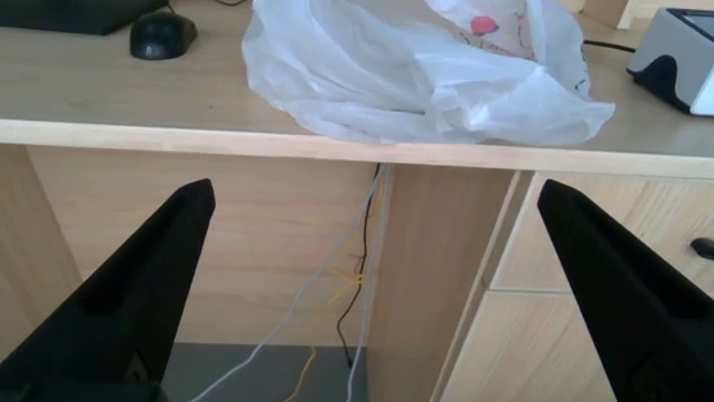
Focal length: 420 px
### Are the camera and the bag near <414, 54> separated by more than 40 centimetres? Return a boolean.
false

### Looking from the camera, how much further away is the point at <504, 401> than the point at <193, 211>? Give it in centimeters. Just the number.
41.0

### More than 5 centimetres between the camera and the point at <590, 310>? Return a boolean.
true

### Which would the camera see as farther away: the point at <501, 342> or the point at <574, 134>?
point at <501, 342>

### Which of the two, the point at <637, 206> or the point at <423, 186>, is further from the camera?
point at <423, 186>

